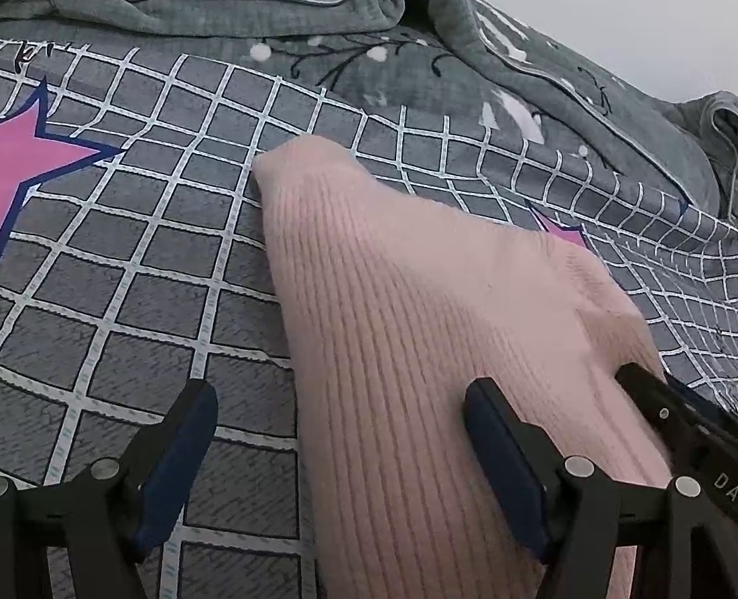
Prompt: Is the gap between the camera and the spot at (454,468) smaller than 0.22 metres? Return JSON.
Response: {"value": true}

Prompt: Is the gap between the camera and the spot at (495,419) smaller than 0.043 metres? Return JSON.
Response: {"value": false}

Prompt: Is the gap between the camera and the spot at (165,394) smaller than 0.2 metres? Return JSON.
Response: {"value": true}

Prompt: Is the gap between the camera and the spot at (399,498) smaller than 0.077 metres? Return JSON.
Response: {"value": false}

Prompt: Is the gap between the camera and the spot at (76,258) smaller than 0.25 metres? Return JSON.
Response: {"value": true}

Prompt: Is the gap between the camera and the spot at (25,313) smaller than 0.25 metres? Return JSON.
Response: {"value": true}

